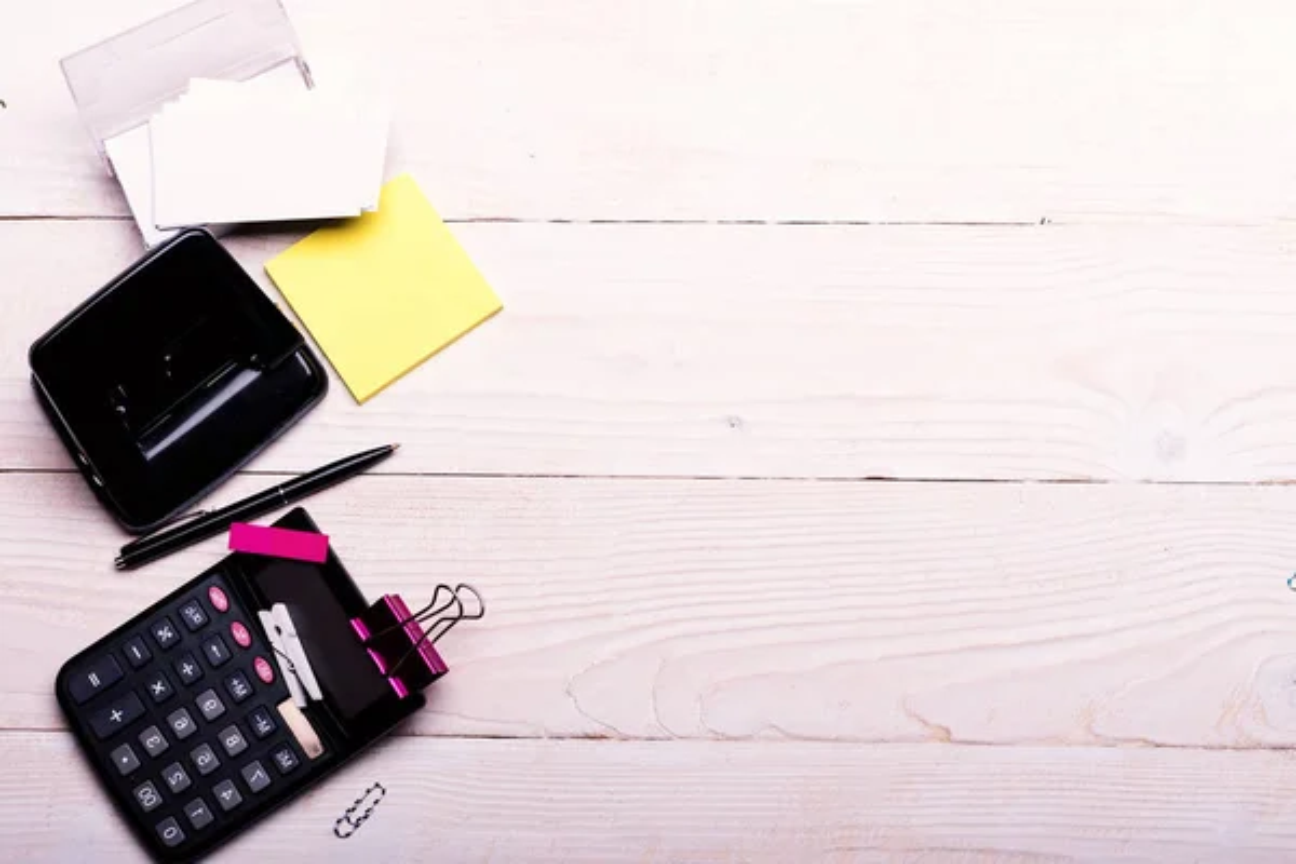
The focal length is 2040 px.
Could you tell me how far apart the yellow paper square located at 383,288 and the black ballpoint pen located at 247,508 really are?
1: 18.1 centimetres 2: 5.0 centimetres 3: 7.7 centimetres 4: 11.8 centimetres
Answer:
4
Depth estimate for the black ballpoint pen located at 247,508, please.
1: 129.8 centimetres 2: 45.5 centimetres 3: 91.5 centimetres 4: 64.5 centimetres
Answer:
3
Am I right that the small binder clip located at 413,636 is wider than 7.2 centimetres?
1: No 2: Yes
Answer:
1
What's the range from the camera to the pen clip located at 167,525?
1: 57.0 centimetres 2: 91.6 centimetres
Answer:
2
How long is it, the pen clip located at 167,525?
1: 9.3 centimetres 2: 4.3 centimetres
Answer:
2
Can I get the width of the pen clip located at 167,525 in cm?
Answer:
0.4 centimetres
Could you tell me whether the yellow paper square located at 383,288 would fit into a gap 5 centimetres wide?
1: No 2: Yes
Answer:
1
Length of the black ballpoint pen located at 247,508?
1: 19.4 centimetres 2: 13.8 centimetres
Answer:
2
